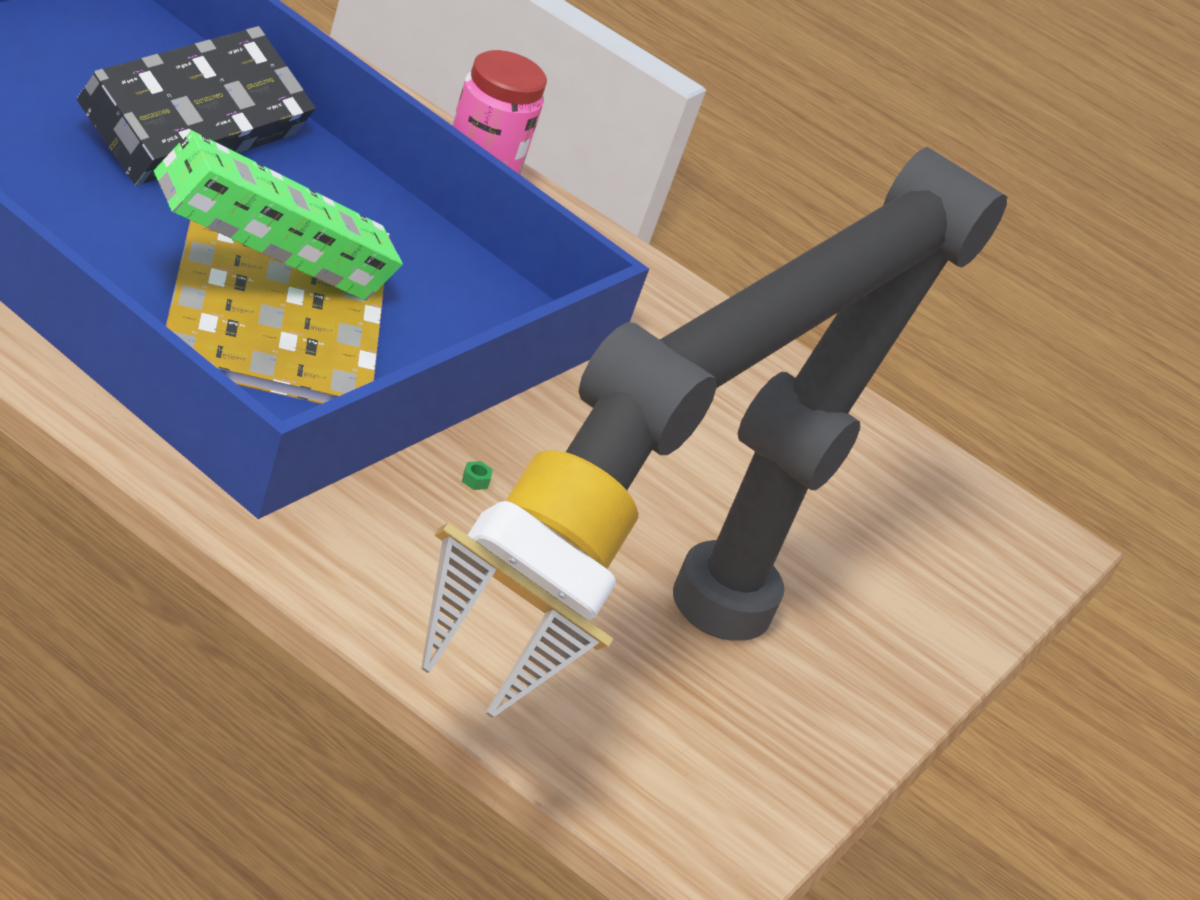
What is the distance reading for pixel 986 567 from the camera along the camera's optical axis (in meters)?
1.793

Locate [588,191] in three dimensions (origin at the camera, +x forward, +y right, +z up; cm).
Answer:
(349.1, -1.7, 37.9)

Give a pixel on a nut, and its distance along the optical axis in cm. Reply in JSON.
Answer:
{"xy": [477, 475], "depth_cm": 168.0}

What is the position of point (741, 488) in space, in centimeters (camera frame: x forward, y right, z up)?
(159.4, 9.5, -2.6)

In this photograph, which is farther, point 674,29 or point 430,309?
point 674,29

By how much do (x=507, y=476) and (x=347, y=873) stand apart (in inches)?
34.74

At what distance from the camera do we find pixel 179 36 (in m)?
2.038

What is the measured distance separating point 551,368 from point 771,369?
0.207 meters

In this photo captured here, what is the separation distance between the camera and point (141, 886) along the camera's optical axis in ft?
7.764

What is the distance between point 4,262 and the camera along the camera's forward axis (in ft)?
5.485

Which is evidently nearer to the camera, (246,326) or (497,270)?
(246,326)

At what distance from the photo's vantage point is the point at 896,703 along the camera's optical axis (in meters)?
1.638

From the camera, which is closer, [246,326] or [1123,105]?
[246,326]

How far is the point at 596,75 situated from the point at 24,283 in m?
1.833

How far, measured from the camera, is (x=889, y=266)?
4.876 feet

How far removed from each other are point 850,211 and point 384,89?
2005 mm

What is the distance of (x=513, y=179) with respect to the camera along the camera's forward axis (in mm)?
1879

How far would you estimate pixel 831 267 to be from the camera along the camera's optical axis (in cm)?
145.8

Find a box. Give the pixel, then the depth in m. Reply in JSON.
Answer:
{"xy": [276, 216], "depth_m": 1.694}
